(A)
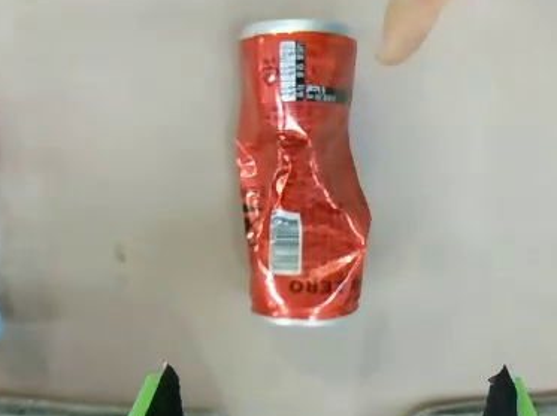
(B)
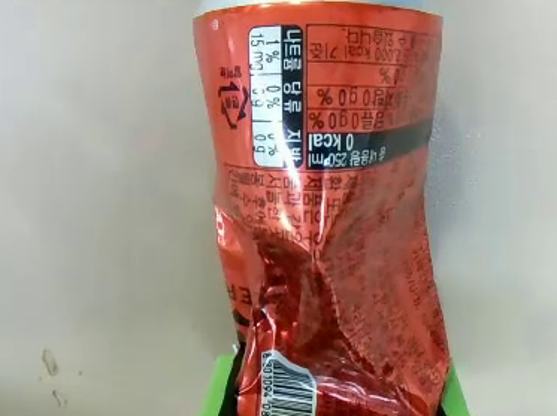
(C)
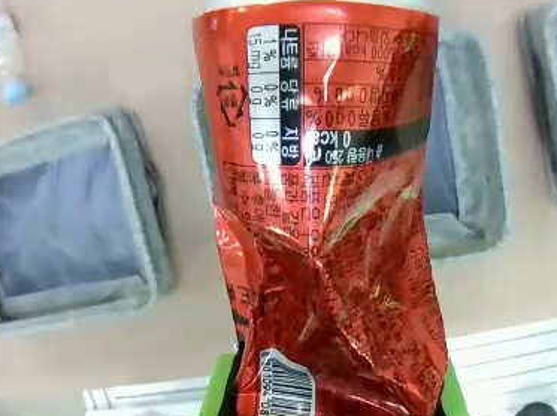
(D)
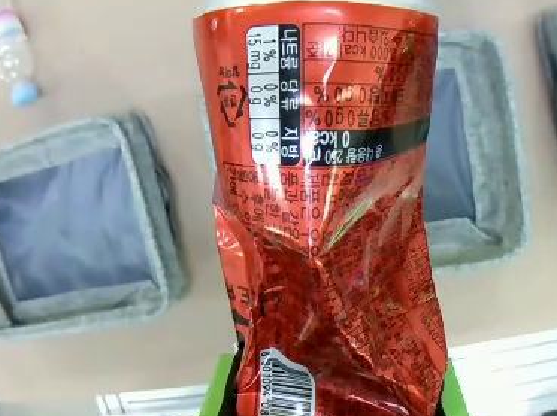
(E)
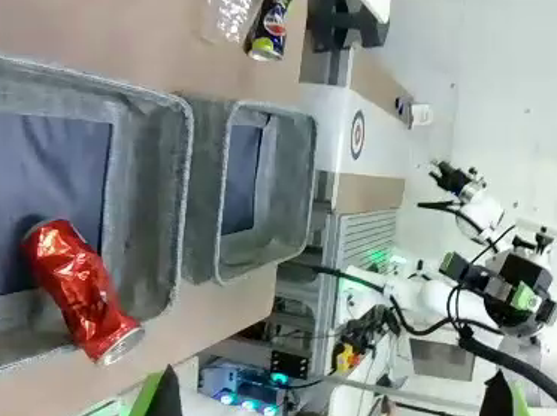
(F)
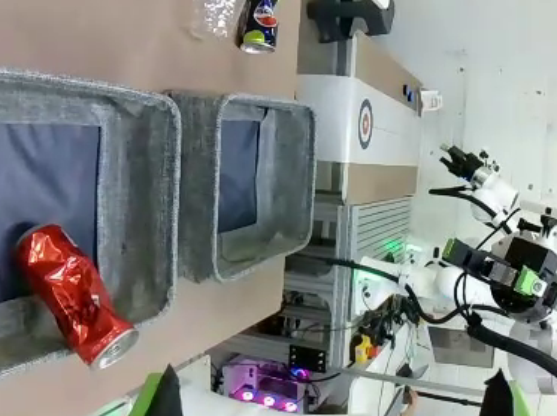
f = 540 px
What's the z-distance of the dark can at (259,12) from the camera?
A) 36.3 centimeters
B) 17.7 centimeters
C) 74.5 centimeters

C

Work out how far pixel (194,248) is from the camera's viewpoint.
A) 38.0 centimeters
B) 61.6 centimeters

B

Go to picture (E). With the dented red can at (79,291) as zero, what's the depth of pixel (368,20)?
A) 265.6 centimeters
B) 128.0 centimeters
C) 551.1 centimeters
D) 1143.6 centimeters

A

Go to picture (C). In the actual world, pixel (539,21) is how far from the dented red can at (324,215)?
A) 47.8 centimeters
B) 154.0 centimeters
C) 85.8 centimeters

A

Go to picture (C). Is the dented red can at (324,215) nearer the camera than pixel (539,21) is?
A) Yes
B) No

A

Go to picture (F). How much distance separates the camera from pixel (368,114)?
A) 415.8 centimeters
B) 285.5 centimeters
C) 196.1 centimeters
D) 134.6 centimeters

C

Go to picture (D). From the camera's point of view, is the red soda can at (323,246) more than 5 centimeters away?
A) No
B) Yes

B

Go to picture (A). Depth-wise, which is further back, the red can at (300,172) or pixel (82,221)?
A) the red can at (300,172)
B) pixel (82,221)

B

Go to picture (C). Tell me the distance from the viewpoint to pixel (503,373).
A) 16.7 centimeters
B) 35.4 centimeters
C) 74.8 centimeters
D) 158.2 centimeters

C

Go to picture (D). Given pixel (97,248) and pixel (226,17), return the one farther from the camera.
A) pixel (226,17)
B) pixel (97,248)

B

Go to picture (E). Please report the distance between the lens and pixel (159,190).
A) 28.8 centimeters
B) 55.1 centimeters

B

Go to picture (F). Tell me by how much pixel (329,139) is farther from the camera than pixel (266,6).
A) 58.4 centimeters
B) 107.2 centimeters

B

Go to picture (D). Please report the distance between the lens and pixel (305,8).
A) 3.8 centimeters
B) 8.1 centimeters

B

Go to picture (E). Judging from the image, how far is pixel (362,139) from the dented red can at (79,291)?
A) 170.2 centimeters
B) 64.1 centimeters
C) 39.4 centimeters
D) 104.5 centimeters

A

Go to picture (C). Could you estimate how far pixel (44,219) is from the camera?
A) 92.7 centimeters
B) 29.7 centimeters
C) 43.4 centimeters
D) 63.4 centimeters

D

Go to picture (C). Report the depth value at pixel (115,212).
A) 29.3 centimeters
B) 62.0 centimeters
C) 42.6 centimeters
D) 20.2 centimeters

B

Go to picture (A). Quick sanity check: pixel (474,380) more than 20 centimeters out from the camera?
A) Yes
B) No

A

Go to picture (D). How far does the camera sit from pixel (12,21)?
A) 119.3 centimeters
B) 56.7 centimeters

B

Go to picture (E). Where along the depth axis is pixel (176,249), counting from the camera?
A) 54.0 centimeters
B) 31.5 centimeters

A

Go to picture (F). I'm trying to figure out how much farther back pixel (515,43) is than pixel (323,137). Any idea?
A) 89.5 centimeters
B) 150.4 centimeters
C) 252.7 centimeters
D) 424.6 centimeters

B

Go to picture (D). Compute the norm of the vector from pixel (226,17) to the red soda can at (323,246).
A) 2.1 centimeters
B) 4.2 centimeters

B

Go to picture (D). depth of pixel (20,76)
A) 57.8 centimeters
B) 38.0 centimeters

A

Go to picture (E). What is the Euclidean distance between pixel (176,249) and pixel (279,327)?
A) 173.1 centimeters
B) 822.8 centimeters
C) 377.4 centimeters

A

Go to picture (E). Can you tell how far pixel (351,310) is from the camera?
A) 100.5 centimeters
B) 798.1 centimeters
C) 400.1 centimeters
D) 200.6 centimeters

D

